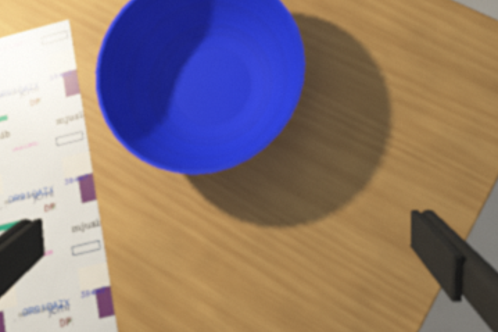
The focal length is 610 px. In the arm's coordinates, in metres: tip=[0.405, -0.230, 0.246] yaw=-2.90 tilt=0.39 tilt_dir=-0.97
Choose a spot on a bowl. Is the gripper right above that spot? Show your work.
Bowl: pixel (200, 71)
Spot straight below the gripper: (307, 254)
Offset right in the image ≈ -0.086 m
Offset up in the image ≈ 0.154 m
Image right, in the arm's axes = (cos(yaw), sin(yaw)) = (cos(-2.90), sin(-2.90)) = (-0.971, -0.239)
Image up, in the arm's axes = (-sin(yaw), cos(yaw)) = (0.239, -0.971)
Move = offset right * image right + offset up * image up = -0.086 * (-0.971, -0.239) + 0.154 * (0.239, -0.971) = (0.120, -0.129) m
Goal = tip + move = (0.405, -0.230) + (0.120, -0.129) = (0.525, -0.359) m
Length of the move = sqrt(0.120^2 + (-0.129)^2) = 0.176 m
Lined up (within 0.02 m)? 0.176 >= 0.02, so no
